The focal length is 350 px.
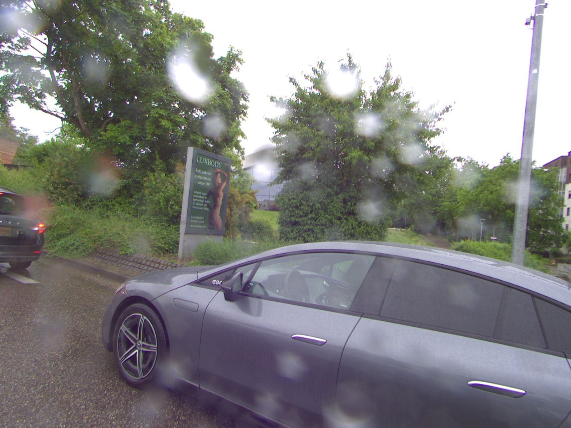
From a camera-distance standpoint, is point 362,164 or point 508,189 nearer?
point 362,164

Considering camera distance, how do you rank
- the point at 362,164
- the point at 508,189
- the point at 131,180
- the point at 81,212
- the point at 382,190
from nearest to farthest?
the point at 362,164
the point at 382,190
the point at 81,212
the point at 131,180
the point at 508,189

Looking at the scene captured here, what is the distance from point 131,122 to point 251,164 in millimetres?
49338

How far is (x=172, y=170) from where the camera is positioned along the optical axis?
452 inches

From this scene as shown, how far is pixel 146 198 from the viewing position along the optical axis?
10628 millimetres

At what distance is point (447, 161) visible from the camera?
23.6 ft

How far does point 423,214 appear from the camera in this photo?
7722 centimetres

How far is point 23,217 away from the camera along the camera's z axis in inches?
238

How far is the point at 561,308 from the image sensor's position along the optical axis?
5.85ft

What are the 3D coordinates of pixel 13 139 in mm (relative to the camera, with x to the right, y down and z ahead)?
(-49812, -13117, 63755)

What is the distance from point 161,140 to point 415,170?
8.12 m

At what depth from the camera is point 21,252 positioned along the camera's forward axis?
5.83m

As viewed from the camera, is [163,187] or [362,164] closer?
[362,164]

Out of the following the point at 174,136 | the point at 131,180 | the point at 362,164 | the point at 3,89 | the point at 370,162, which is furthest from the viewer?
the point at 3,89

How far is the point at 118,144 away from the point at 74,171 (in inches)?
69.3

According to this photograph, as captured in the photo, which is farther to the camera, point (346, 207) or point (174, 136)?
point (174, 136)

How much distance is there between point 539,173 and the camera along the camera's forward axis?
3881cm

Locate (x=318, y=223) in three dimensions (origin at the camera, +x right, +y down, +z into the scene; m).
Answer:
(0.69, 0.18, 7.31)

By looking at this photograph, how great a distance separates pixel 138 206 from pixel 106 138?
2183 millimetres

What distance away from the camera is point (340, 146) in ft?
23.0

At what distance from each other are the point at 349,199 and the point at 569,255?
62.0 m

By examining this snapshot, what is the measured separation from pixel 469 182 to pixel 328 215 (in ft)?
158

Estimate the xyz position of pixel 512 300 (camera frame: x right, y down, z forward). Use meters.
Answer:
(1.20, 0.44, 1.87)
